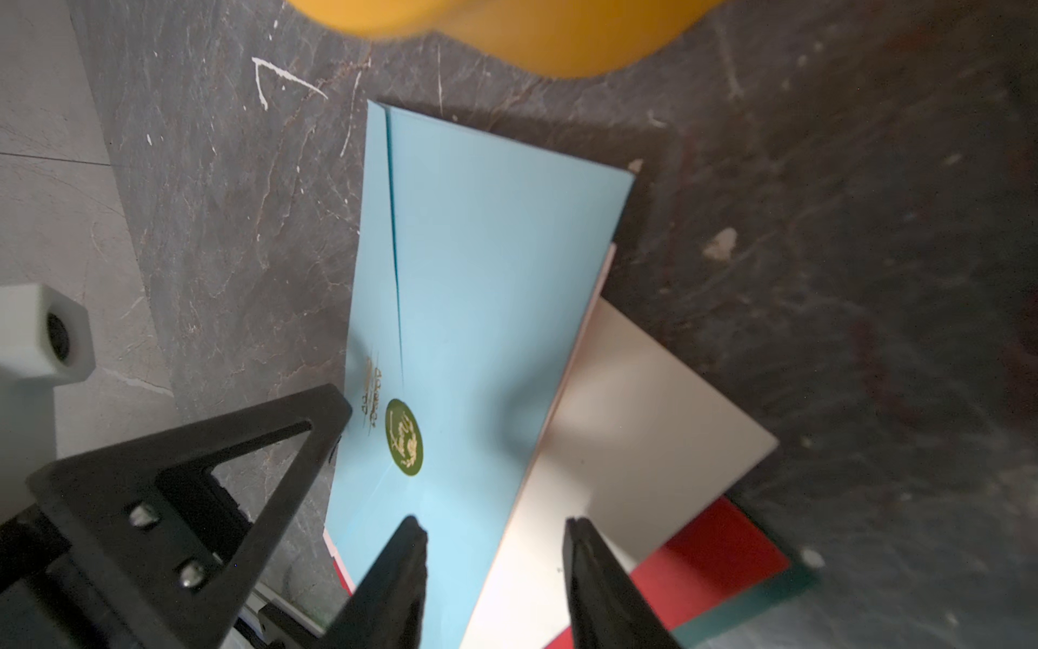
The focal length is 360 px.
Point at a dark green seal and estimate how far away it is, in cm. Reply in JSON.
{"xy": [401, 424], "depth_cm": 16.1}
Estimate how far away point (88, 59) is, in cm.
35.9
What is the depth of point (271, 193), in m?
0.20
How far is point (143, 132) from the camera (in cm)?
30.1
